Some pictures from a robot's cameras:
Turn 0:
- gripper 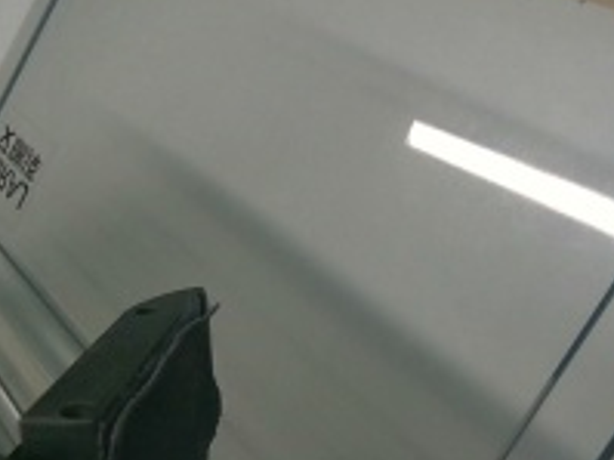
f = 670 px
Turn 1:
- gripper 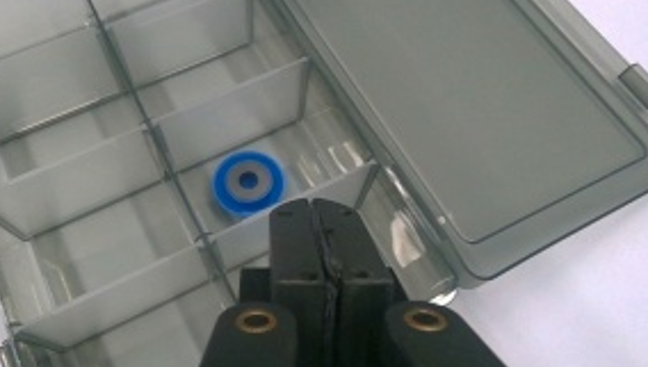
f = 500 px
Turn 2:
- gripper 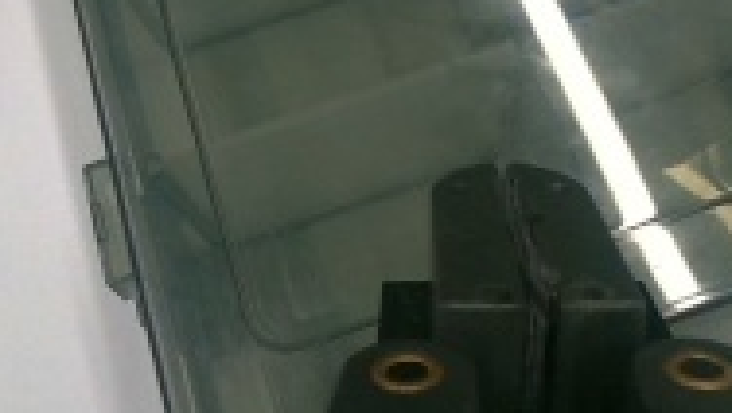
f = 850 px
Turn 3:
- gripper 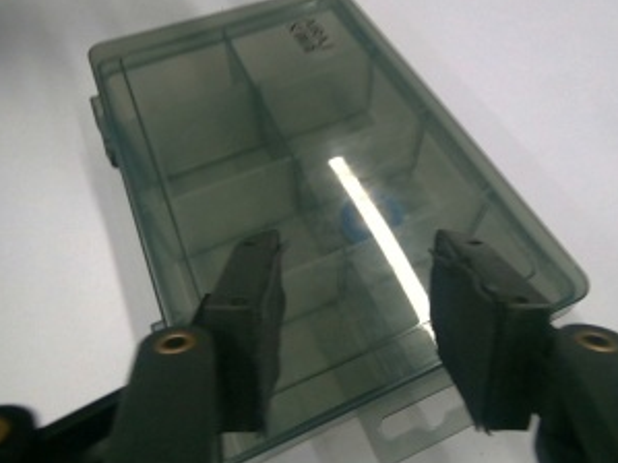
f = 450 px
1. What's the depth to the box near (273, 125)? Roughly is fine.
That's 23 cm.
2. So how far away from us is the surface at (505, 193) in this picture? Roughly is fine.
Roughly 17 cm from the viewpoint.
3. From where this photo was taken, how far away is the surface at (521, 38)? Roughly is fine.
29 cm from the camera.
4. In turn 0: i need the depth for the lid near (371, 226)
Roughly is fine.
Maybe 21 cm.
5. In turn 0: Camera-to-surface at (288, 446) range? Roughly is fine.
It's roughly 16 cm from the lens.
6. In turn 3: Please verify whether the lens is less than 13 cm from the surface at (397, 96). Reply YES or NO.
NO
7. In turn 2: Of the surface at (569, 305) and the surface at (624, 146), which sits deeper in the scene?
Probably the surface at (624, 146).
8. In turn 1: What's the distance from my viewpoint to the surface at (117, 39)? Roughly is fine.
About 19 cm.
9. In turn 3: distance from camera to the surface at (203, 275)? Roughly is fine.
It's about 20 cm away.
